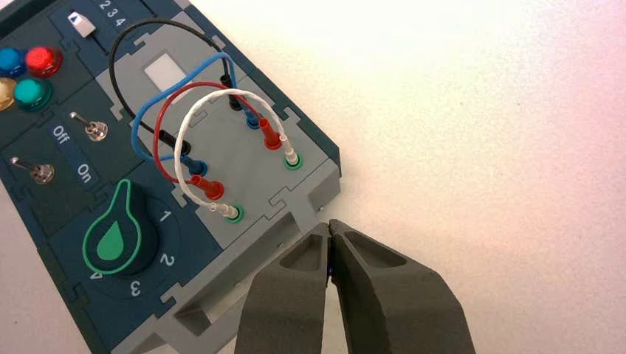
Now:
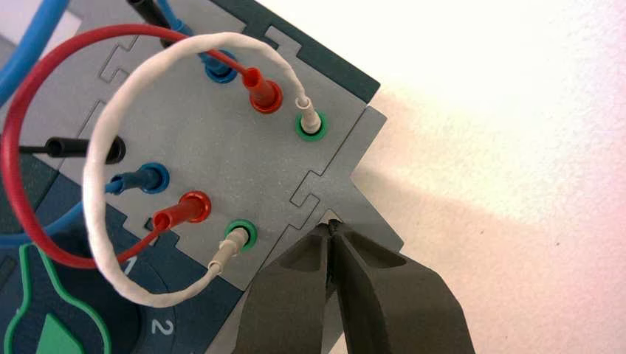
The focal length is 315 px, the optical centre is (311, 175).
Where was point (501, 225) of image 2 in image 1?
[474, 97]
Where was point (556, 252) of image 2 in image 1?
[519, 109]
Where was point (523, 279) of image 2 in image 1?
[501, 129]
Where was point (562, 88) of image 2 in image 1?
[488, 18]
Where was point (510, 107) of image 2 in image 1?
[459, 32]
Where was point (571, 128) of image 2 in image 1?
[502, 37]
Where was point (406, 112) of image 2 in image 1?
[394, 44]
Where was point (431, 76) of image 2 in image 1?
[406, 24]
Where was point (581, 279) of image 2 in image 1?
[543, 124]
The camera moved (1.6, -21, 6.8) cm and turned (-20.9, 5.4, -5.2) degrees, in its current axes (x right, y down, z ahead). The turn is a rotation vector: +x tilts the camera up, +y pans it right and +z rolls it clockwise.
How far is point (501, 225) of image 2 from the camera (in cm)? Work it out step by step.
In image 1: (474, 97)
Lens distortion: small
Without the rotation = (474, 97) rotated by (20.9, -5.4, 5.2) degrees = (473, -19)
Shift in y = -19 − 225 = -244 px
Pixels from centre = -19 − 175 = -194 px
Depth = (focal length × move down − pixels from centre × move ahead) / shift = (315 × (-21) − (-194) × 6.8) / (-244) = (-6615 − (-1319.2)) / (-244) = -5295.8 / (-244) = 21.7 cm
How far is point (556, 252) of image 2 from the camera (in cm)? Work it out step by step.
In image 1: (519, 109)
Lens distortion: small
Without the rotation = (519, 109) rotated by (20.9, -5.4, 5.2) degrees = (515, 3)
Shift in y = 3 − 252 = -249 px
Pixels from centre = 3 − 175 = -172 px
Depth = (focal length × move down − pixels from centre × move ahead) / shift = (315 × (-21) − (-172) × 6.8) / (-249) = (-6615 − (-1169.6)) / (-249) = -5445.4 / (-249) = 21.9 cm
